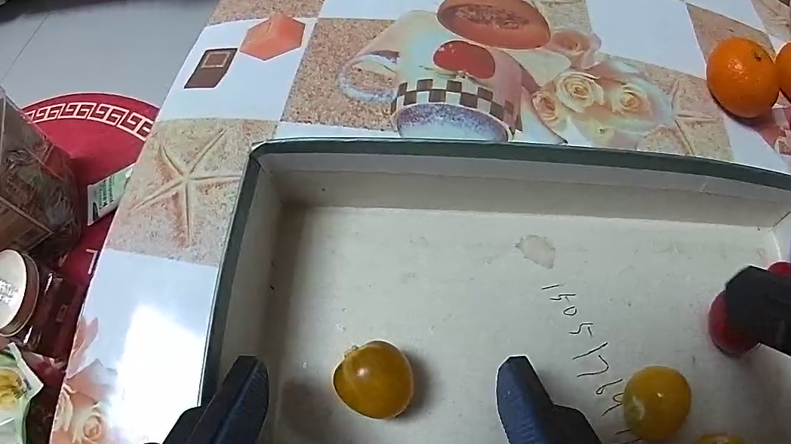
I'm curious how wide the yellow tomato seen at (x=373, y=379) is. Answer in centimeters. 2.3 centimeters
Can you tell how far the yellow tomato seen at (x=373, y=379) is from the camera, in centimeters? 12.1 centimeters
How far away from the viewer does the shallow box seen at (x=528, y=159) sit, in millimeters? 132 millimeters
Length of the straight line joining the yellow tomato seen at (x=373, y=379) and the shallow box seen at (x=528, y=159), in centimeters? 7.7 centimeters
